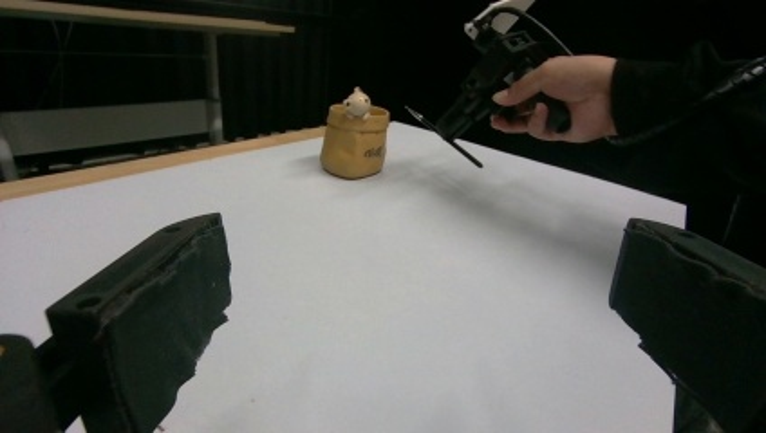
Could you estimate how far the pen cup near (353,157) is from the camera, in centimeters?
around 47.1 centimeters
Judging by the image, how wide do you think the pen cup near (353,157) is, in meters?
around 0.076 meters
